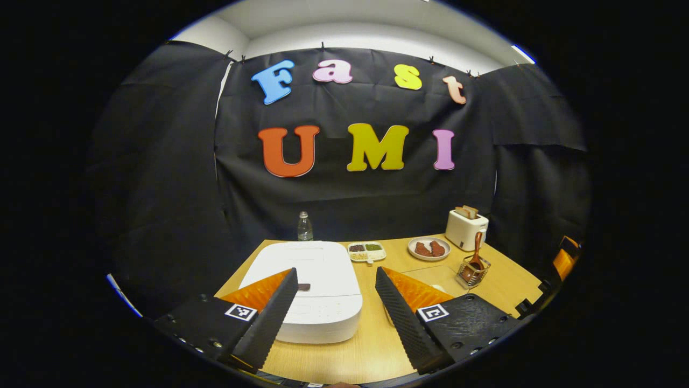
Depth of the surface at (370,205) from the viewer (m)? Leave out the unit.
0.885

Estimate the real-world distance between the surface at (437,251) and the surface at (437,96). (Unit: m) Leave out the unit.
0.925

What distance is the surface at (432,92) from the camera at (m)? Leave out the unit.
0.717

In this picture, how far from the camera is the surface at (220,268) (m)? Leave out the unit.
0.659

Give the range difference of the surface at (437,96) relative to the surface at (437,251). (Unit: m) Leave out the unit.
0.134

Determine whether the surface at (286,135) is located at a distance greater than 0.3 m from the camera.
yes

